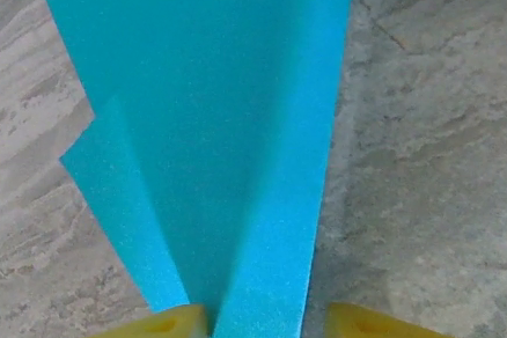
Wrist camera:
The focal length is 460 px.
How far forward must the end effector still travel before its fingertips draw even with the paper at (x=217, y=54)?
about 4 cm
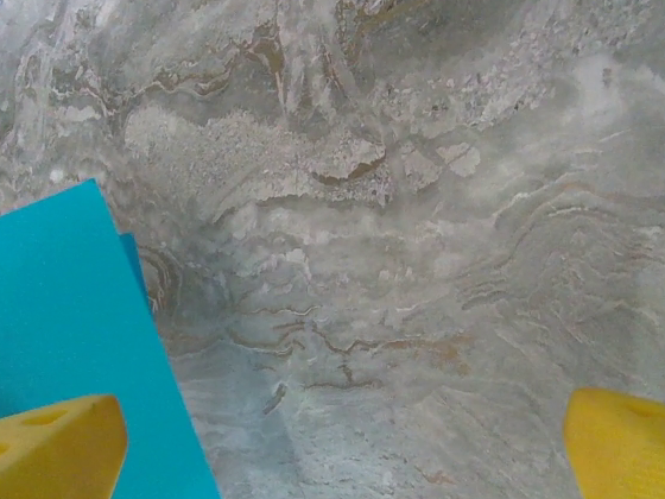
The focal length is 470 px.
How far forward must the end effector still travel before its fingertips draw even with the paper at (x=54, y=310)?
about 9 cm
